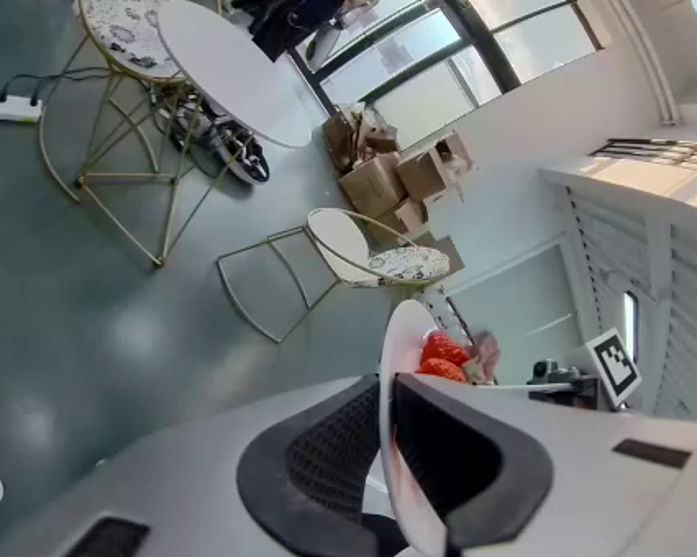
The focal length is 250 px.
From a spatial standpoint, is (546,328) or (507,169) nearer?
(507,169)

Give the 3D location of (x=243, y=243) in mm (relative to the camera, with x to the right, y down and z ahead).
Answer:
(-515, -166, 1183)

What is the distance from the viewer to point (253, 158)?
1306 mm

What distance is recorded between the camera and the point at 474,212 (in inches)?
127.92

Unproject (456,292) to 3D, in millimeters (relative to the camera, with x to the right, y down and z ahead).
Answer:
(1791, 254, 3892)

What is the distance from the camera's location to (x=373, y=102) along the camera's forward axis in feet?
10.297

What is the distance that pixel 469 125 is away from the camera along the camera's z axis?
2.754 m

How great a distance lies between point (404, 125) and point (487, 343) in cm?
396.8

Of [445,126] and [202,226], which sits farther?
[445,126]

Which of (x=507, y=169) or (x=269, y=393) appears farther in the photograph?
(x=507, y=169)

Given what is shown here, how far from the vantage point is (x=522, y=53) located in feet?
7.101

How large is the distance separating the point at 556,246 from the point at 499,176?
1.524 m

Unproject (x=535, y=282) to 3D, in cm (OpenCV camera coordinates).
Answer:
(307.2, 12.0, 343.8)

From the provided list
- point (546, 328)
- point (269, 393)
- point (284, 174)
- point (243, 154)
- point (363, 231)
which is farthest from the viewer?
point (546, 328)

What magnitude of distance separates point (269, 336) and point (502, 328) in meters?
4.287

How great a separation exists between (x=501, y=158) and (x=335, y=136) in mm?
2281

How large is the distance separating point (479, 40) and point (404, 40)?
43.41 inches

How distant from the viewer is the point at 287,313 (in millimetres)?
1239

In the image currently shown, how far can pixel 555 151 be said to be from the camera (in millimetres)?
2500

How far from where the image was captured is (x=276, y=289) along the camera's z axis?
1246 millimetres

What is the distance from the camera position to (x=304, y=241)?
5.359ft

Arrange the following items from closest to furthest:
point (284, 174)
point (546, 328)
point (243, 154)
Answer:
point (243, 154) → point (284, 174) → point (546, 328)

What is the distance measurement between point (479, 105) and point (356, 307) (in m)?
3.309
